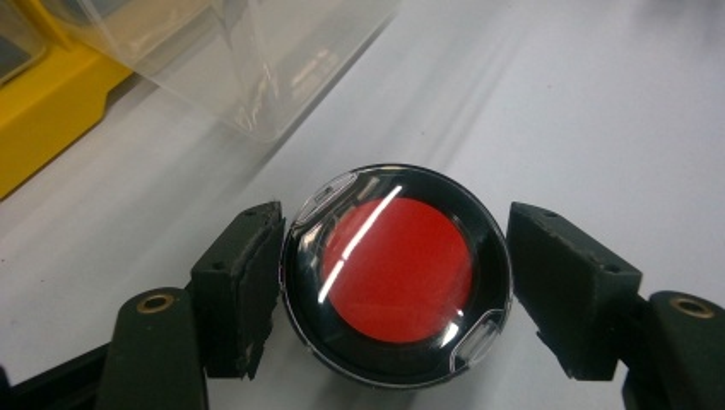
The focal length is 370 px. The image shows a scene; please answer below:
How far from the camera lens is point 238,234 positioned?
8.0cm

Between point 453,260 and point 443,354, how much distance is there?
0.021 metres

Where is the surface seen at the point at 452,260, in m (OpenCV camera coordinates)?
(0.021, 0.013, 0.087)

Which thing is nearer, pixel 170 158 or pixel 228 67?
pixel 170 158

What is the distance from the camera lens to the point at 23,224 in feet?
0.453

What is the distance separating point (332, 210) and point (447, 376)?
1.78 inches

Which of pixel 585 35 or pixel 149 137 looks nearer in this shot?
pixel 149 137

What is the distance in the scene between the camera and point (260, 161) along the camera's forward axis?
0.156 meters

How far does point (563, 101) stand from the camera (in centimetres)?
18.2

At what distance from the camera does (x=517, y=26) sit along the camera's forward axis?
207 millimetres

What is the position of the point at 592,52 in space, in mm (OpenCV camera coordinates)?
(124, -83, 199)

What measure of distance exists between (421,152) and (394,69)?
52 millimetres

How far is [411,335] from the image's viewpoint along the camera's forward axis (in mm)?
80

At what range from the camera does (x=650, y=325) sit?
2.37 inches

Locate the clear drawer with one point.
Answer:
(257, 58)

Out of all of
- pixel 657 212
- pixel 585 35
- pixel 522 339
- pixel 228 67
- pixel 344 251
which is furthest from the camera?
pixel 585 35

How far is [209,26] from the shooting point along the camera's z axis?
0.194 m

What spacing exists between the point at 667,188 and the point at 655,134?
3.1 cm
